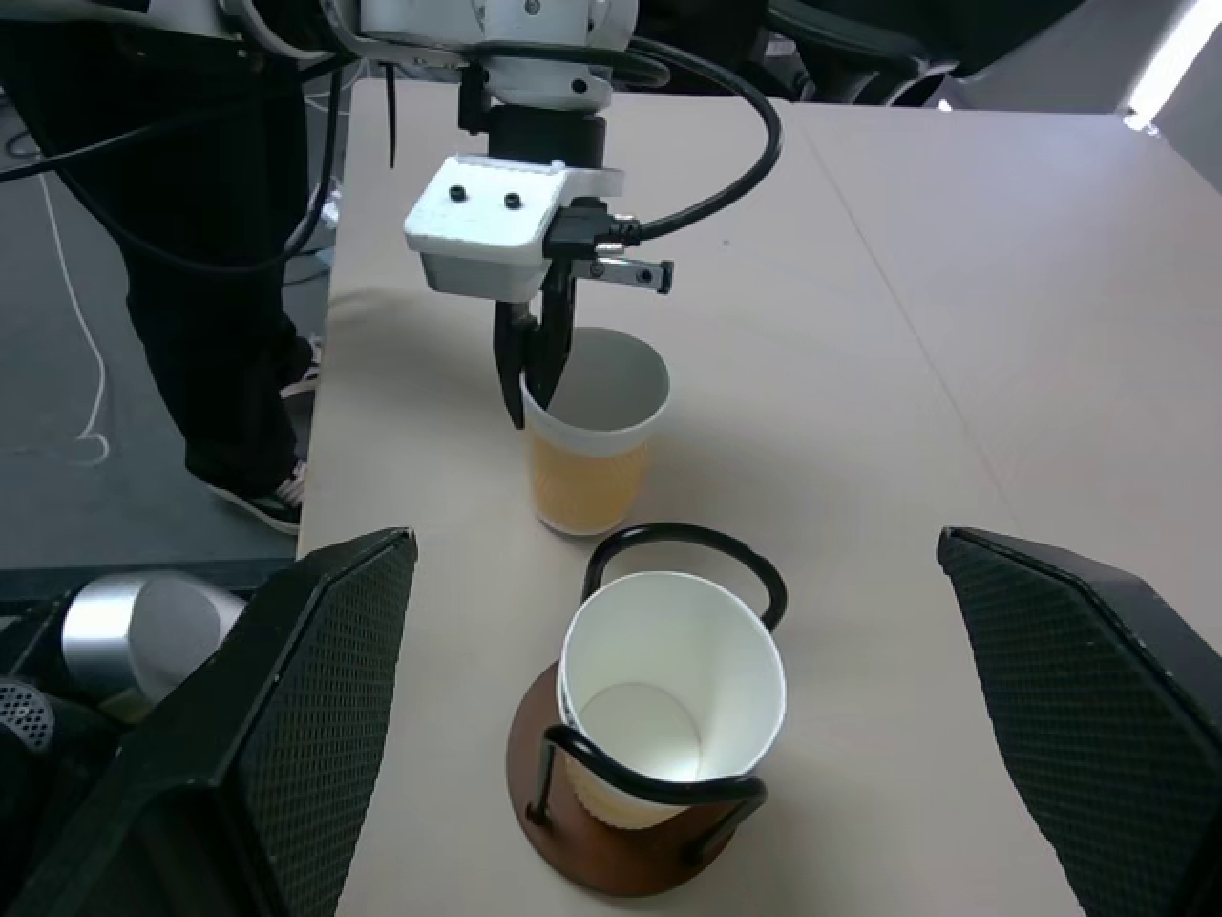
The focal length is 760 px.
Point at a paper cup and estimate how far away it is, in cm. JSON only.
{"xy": [592, 434], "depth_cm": 32.1}
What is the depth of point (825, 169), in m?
0.623
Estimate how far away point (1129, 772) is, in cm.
6.7
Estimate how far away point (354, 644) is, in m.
0.080
